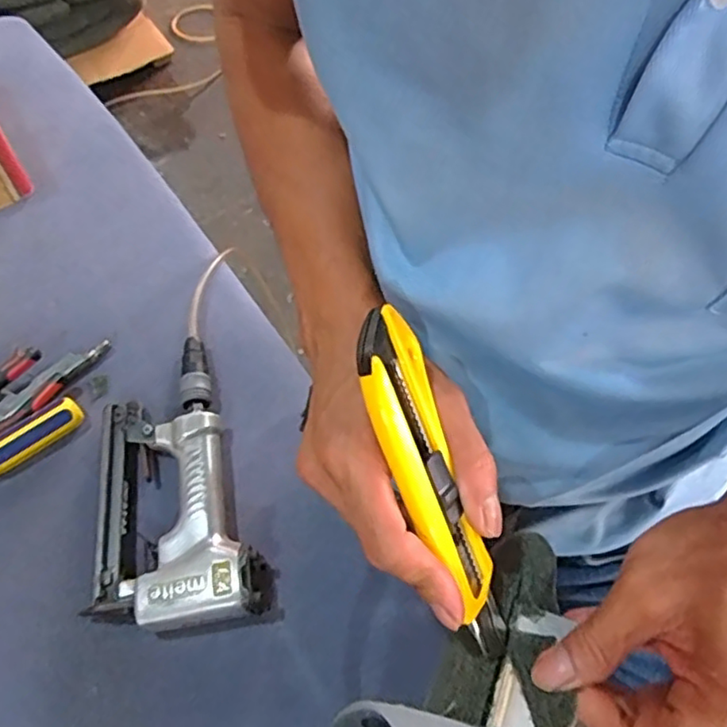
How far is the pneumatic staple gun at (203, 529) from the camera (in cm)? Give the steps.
Edges: (188, 336), (188, 628)
Actual size across the view ≈ 24.1 cm
Size in pixels = 628 - 336 = 292 px
Focal length ≈ 630 px
Depth = focal length * actual size / size in pixels = 630 * 24.1 / 292 = 52.0 cm
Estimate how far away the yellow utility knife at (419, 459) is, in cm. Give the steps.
Edges: (371, 311), (485, 655)
Actual size across the view ≈ 15.6 cm
Size in pixels = sqrt((485 - 371)^2 + (655 - 311)^2) = 362 px
Depth = focal length * actual size / size in pixels = 630 * 15.6 / 362 = 27.1 cm
